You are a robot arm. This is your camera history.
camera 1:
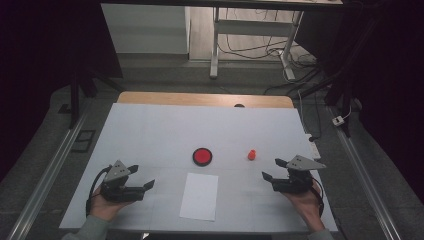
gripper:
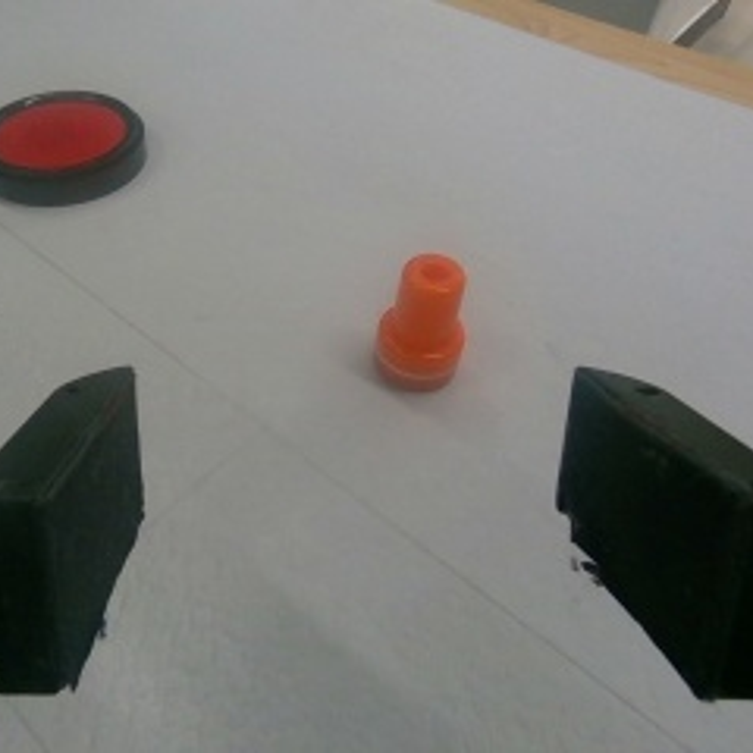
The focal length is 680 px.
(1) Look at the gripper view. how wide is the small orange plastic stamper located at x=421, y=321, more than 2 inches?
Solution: nope
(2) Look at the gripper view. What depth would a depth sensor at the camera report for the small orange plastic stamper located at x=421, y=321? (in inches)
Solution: around 7.5 inches
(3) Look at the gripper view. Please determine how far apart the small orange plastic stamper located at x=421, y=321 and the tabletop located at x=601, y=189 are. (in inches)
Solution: around 5.6 inches
